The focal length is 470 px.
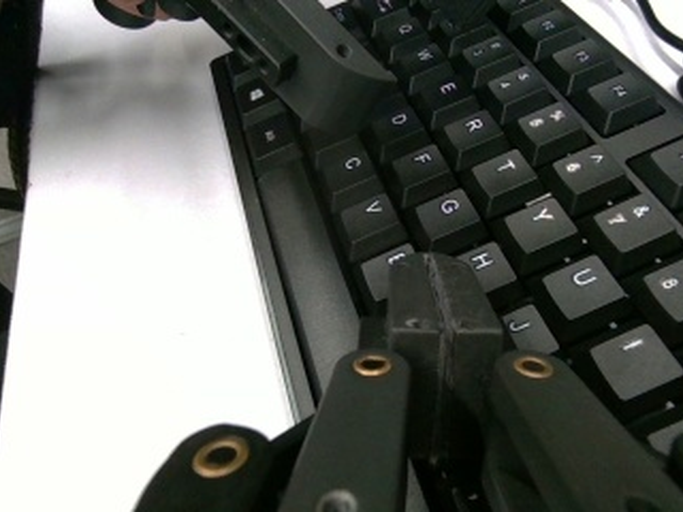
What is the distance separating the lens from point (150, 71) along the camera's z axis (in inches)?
9.00

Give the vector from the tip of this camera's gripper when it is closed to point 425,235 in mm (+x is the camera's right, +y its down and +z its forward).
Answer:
(4, -12, 10)

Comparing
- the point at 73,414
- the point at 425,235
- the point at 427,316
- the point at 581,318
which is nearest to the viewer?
the point at 427,316

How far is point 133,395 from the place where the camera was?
0.141 metres

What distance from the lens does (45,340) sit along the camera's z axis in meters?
0.161

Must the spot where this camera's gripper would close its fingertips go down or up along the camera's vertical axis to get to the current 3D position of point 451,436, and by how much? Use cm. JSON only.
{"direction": "down", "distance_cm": 2.3}

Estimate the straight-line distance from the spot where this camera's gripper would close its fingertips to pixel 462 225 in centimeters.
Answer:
2.1

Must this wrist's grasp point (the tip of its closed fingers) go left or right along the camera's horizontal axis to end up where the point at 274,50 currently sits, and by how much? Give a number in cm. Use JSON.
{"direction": "left", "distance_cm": 3.2}

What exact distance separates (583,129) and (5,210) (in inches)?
55.97

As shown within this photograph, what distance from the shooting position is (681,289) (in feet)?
0.310

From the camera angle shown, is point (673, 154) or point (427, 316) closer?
point (427, 316)

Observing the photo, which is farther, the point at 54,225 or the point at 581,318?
the point at 54,225

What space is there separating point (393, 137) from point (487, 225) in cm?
4.1

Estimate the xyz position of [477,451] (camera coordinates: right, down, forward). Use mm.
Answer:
(22, 32, 73)

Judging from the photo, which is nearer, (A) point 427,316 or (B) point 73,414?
(A) point 427,316

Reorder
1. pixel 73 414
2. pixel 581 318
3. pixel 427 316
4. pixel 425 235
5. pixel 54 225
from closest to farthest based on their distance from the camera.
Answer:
pixel 427 316
pixel 581 318
pixel 425 235
pixel 73 414
pixel 54 225

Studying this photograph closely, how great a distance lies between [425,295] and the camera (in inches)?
3.15

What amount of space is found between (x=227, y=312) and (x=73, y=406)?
53 mm

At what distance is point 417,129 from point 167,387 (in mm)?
107

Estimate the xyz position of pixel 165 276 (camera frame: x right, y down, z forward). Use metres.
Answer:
(-0.059, 0.007, 0.162)

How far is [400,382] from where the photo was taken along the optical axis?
0.062m

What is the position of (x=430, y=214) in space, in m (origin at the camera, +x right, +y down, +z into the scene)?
(0.024, -0.011, 0.123)

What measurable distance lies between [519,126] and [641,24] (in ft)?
0.293

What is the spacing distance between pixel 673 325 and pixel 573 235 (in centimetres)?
2.9

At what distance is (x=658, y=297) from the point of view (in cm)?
9.5

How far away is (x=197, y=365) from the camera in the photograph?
5.54 inches

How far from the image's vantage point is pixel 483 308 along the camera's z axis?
0.243ft
